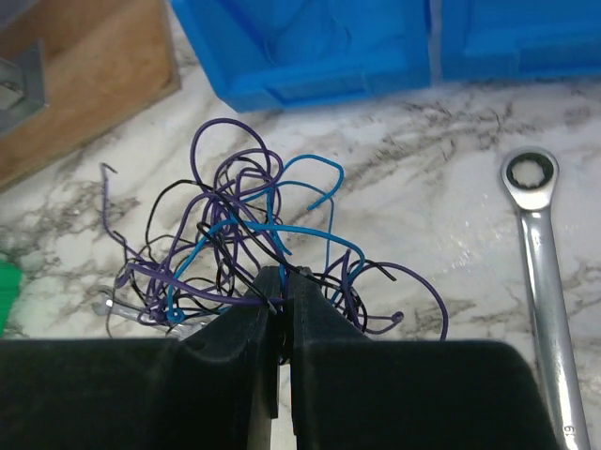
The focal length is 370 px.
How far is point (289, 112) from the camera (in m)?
0.315
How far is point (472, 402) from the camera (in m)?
0.030
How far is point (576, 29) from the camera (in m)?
0.192
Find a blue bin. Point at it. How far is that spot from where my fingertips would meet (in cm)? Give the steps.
Where the fingertips would meet: at (287, 275), depth ≈ 14.9 cm
Blue bin: at (269, 53), depth ≈ 32.1 cm
Ahead = object depth - fingertip depth = 32.1 - 14.9 = 17.2 cm
Right of the fingertips ≈ -2.3 cm
Down from the fingertips ≈ -17.1 cm
Straight-line distance = √(ahead² + right² + down²) = √(17.2² + (-2.3)² + (-17.1)²) = 24.4 cm
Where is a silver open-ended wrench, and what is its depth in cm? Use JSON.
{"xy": [532, 199], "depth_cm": 22.9}
